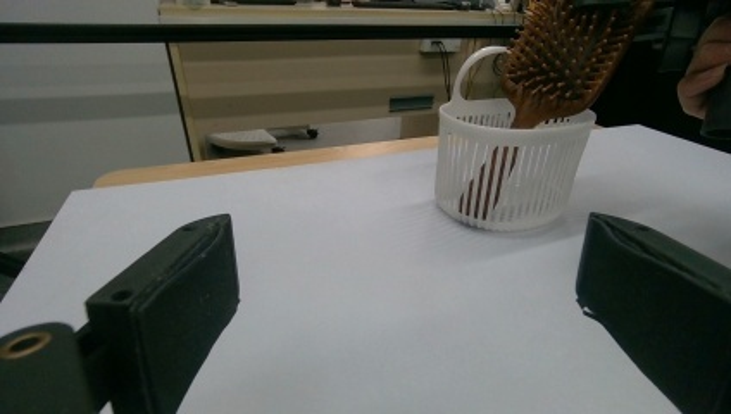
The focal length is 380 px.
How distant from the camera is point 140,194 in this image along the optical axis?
0.370m

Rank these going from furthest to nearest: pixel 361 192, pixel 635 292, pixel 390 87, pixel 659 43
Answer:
pixel 390 87, pixel 361 192, pixel 659 43, pixel 635 292

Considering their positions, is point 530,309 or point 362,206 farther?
point 362,206

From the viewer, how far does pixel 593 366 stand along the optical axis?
211 mm

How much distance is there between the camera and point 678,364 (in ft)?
0.227

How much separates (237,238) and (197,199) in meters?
0.087

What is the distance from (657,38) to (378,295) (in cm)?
28.9

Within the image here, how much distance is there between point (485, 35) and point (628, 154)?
0.916 m

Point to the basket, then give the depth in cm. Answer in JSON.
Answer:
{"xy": [504, 163], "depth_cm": 29.4}

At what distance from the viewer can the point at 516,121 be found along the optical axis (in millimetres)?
332

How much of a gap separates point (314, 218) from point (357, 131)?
1.881 m

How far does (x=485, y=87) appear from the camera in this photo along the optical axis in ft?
5.519

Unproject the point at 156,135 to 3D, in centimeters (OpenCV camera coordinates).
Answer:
(-71.6, -24.5, 127.0)

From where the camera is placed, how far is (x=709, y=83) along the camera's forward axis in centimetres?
24.9

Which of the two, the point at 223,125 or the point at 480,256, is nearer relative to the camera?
the point at 480,256

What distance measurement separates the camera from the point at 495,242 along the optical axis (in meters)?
0.316

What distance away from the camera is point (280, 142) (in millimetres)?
2090

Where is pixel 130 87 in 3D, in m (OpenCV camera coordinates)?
(-0.747, -0.381, 1.177)
